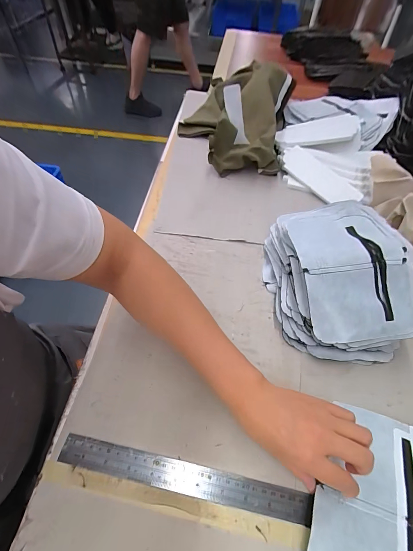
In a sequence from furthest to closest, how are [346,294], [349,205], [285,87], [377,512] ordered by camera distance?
[285,87] > [349,205] > [346,294] > [377,512]

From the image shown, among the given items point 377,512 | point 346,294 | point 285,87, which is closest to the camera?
point 377,512

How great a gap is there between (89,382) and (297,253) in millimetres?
312

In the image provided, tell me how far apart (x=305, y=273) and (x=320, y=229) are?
9.0 cm

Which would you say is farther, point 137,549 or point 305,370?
point 305,370

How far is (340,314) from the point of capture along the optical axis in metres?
0.334

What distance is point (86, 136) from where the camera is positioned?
6.921 ft

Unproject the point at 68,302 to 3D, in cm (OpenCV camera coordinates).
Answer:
(-22.6, 5.0, 44.6)

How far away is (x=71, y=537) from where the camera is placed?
22.6cm

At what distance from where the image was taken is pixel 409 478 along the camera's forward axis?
0.264 meters

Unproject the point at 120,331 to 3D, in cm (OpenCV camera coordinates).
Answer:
(-11.7, 8.1, 36.5)

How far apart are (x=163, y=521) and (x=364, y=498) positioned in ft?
0.683

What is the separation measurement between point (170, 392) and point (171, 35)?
8.671ft

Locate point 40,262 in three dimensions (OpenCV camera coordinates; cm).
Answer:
(-13.3, -0.7, 22.4)

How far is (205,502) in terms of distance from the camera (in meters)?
0.252

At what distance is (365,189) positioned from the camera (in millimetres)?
569

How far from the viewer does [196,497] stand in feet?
0.831

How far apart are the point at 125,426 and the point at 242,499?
0.149 meters

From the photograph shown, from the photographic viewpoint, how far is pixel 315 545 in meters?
0.224

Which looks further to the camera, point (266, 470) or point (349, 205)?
point (349, 205)

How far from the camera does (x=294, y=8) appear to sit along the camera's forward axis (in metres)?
2.221

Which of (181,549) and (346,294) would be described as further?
(346,294)

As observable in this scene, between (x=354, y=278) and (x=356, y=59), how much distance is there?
2.947ft
